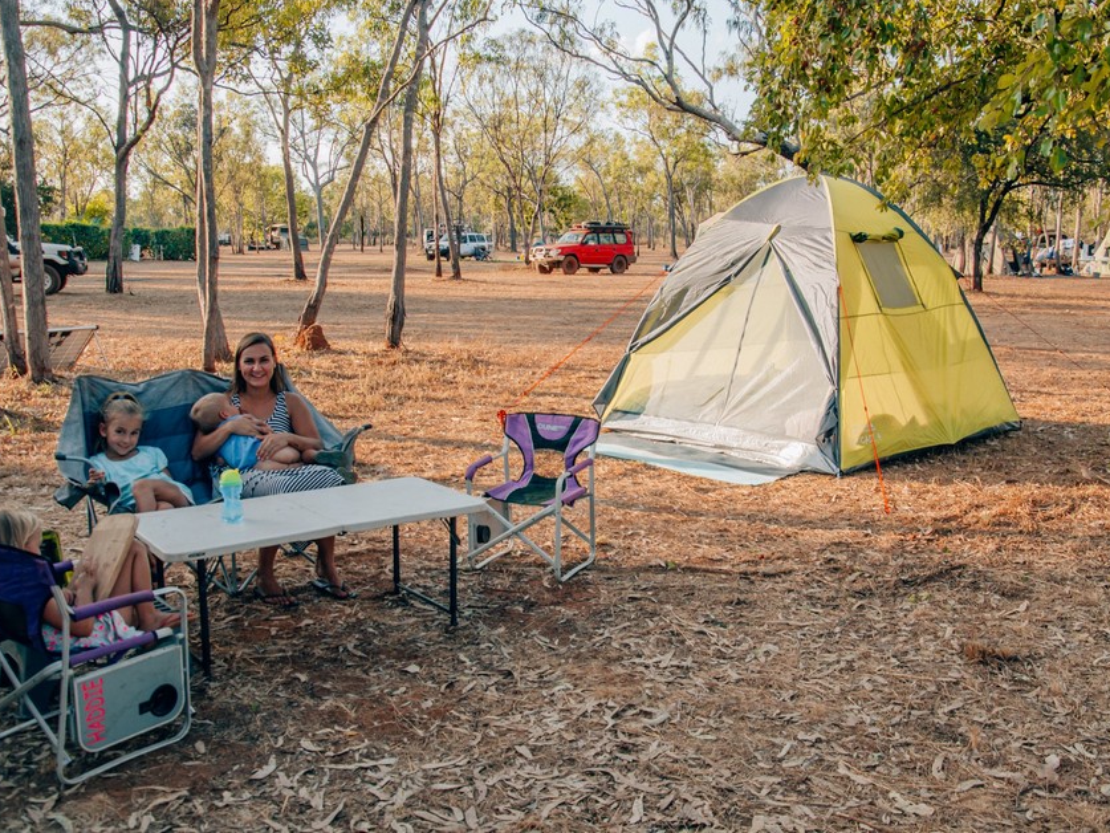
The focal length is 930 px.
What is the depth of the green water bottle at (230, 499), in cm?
359.6
